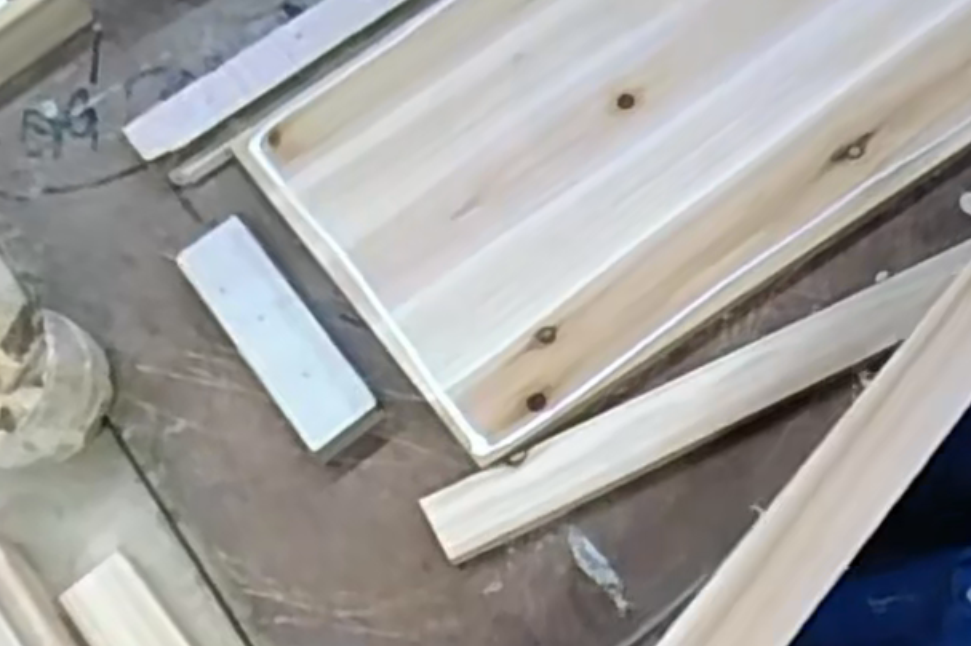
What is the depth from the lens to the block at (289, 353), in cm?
46.0
